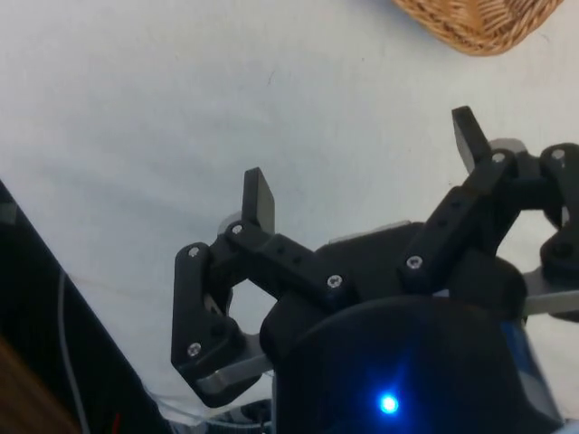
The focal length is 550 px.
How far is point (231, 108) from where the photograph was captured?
0.510 metres

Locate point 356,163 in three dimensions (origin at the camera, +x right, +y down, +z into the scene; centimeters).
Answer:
(6.5, -6.3, 54.4)

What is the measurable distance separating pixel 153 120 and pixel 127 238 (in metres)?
0.165

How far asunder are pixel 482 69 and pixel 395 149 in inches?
4.11

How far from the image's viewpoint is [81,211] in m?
0.604

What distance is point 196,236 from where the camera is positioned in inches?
24.50

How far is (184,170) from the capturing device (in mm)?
561

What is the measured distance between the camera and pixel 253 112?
0.511m

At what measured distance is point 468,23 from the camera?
394mm

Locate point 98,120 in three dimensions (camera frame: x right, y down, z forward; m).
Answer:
(-0.184, -0.101, 0.526)

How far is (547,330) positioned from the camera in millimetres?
700

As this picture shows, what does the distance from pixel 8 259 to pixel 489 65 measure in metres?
1.022

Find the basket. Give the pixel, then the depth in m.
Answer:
(479,23), 0.398 m

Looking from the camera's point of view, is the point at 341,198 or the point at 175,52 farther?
the point at 341,198

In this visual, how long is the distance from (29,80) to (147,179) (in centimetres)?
14.0

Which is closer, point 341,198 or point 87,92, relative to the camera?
point 87,92

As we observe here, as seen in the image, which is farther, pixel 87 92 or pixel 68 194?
pixel 68 194

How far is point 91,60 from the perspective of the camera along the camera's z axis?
0.485 meters
